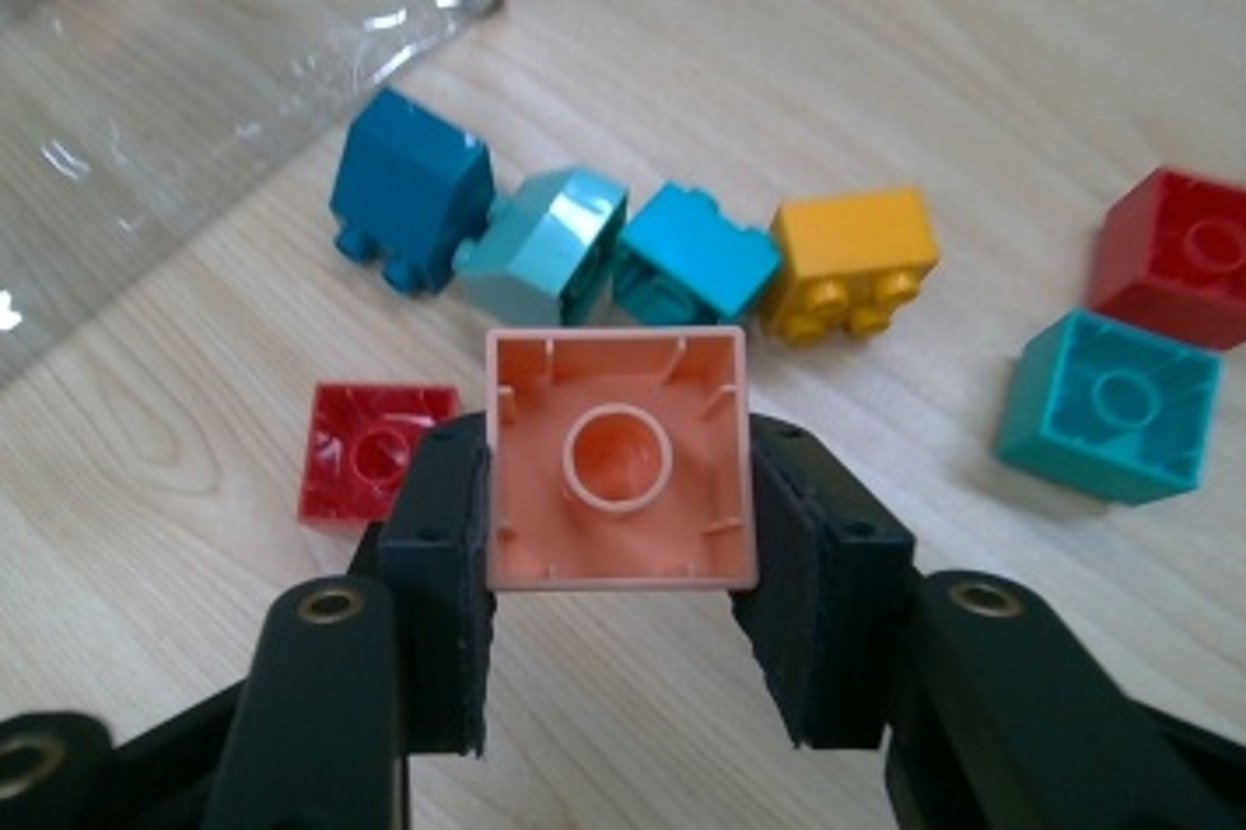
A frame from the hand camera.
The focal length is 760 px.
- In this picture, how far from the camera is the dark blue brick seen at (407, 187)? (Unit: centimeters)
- 17.7 cm
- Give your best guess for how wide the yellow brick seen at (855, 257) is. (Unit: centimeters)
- 3.3 cm
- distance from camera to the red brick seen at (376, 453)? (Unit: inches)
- 6.6 in
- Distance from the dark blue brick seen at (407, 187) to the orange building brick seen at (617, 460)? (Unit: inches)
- 4.2 in
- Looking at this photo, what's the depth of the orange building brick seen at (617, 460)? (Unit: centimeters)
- 9.9 cm
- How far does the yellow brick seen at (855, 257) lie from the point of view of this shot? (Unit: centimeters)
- 16.1 cm
